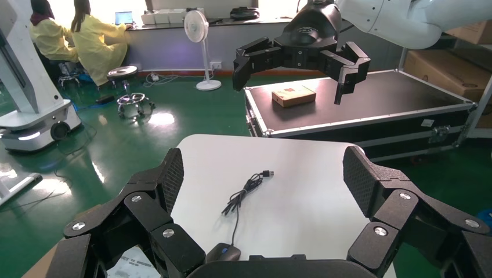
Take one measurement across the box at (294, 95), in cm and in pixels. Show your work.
Physical size ~ 26.9 cm
Opposite edges: (272, 97), (315, 95)
Size in pixels = sqrt((315 - 272)**2 + (97 - 95)**2) = 43 px
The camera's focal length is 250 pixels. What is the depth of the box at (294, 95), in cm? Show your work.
Depth = focal length * physical size / size in pixels = 250 * 26.9 / 43 = 156.4 cm
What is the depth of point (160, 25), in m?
3.469
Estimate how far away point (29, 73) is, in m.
2.030
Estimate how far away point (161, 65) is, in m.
3.672
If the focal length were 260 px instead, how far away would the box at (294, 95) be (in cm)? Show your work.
Depth = focal length * physical size / size in pixels = 260 * 26.9 / 43 = 162.7 cm
